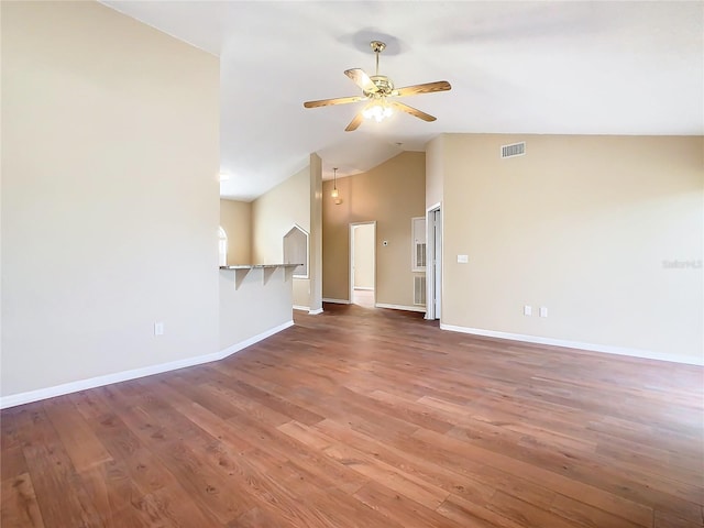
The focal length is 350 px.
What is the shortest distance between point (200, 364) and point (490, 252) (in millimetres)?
4071

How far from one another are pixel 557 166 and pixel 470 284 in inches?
77.2

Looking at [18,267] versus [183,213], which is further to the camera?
[183,213]

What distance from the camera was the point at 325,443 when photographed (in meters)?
2.13

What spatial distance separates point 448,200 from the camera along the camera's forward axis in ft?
18.2

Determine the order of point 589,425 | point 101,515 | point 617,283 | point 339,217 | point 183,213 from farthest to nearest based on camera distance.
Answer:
1. point 339,217
2. point 617,283
3. point 183,213
4. point 589,425
5. point 101,515

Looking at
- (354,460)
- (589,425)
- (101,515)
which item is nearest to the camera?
(101,515)

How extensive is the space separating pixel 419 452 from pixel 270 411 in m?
1.12

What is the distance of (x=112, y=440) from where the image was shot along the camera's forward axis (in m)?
2.15

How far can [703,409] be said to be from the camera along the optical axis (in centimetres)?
269

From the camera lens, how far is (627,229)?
4.21 m

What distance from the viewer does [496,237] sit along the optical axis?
201 inches

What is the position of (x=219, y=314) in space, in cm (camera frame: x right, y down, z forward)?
(-146, 55, 389)

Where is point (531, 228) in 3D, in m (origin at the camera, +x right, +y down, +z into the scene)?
(2.45, -0.49, 4.82)

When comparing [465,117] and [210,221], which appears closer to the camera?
[210,221]

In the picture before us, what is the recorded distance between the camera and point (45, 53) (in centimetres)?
275

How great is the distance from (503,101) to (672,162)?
6.79 ft

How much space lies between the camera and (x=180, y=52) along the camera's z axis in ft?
11.4

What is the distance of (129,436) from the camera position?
2203mm

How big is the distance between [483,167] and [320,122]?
8.52 ft

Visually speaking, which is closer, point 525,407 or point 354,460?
point 354,460

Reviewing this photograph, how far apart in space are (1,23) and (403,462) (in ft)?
13.3

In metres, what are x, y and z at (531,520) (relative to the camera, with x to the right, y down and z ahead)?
(0.77, 1.10, 1.51)
